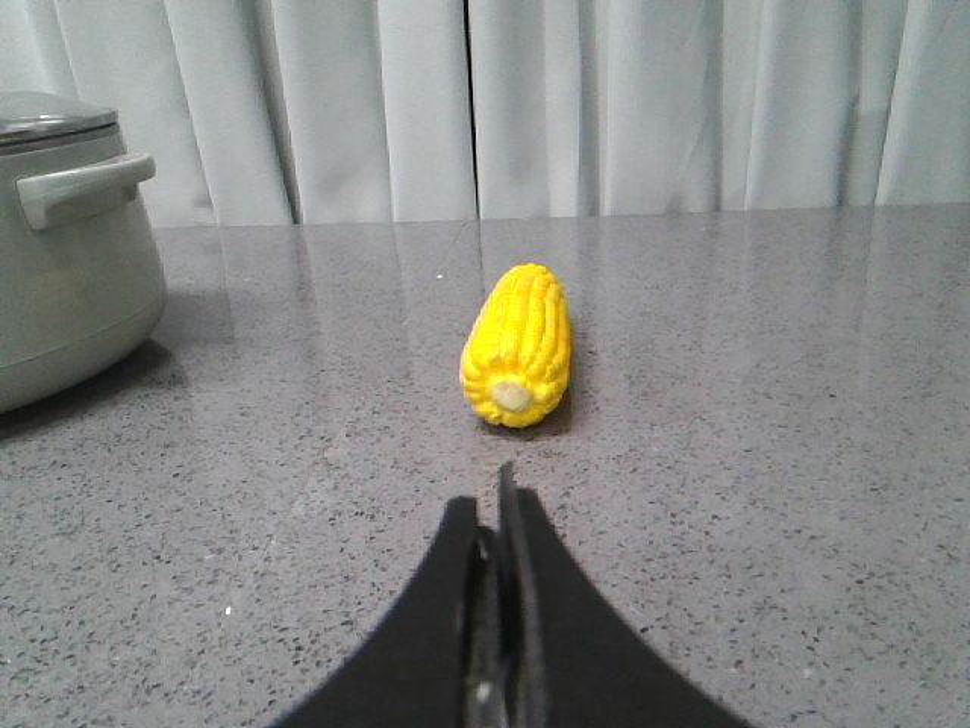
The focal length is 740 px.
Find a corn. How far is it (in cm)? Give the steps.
Location: (519, 345)
Endpoints: (464, 346), (572, 346)
Apparent span = 572 - 464 = 108 px
Physical span ≈ 5.2 cm
Distance = focal length × physical span / apparent span = 740 × 5.2 / 108 = 35.6 cm
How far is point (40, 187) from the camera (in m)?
0.353
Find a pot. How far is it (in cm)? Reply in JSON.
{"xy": [84, 190], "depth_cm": 35.9}
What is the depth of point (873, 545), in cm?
26.1
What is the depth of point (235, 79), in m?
0.739
